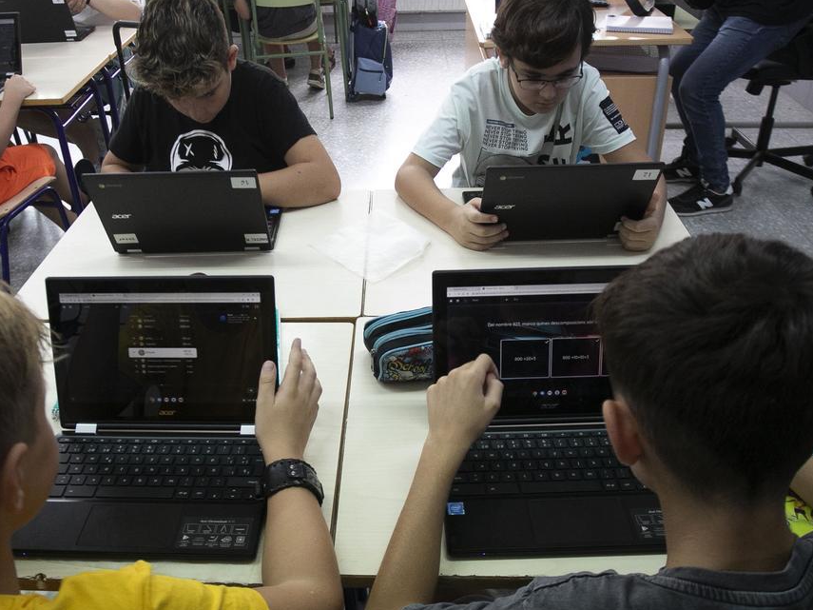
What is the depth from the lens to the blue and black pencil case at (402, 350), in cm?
120.2
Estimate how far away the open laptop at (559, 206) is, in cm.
143.7
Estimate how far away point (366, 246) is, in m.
1.628
